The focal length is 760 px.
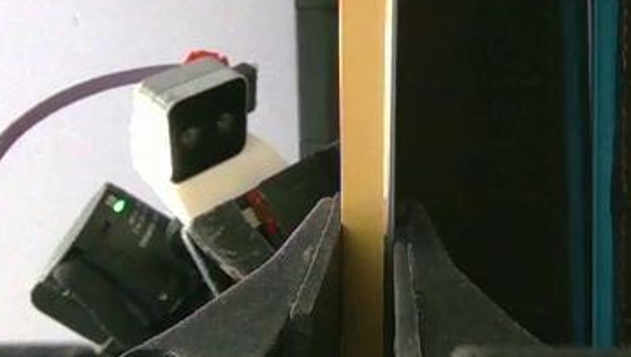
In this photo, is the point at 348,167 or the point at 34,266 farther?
the point at 34,266

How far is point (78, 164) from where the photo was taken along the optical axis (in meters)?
0.813

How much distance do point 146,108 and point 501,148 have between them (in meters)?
0.169

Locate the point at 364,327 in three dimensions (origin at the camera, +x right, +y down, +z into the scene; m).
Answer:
(0.008, 0.022, 0.117)

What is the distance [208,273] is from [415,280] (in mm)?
212

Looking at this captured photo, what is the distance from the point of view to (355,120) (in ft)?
0.406

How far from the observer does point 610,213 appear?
24.9cm

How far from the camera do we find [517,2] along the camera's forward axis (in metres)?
0.202

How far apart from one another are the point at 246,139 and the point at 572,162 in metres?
0.158

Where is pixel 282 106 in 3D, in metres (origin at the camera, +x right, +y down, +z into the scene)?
(-0.031, -0.073, 0.765)

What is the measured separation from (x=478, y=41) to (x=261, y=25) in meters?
0.587

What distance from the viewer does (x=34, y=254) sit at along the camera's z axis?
84.3cm

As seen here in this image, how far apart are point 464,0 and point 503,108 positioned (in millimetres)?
36

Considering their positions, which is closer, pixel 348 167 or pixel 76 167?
pixel 348 167

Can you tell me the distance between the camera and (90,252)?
0.366 metres

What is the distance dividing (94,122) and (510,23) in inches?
26.01

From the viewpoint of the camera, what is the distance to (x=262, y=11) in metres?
0.749

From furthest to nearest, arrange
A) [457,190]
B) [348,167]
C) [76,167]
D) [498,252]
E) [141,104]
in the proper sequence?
1. [76,167]
2. [141,104]
3. [498,252]
4. [457,190]
5. [348,167]

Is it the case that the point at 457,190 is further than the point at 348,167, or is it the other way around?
the point at 457,190

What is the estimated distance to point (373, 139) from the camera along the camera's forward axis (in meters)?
0.122

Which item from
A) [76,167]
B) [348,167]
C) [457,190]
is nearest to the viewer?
[348,167]

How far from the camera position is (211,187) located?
33.3 cm

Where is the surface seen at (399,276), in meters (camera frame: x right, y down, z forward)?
(0.011, 0.013, 0.102)
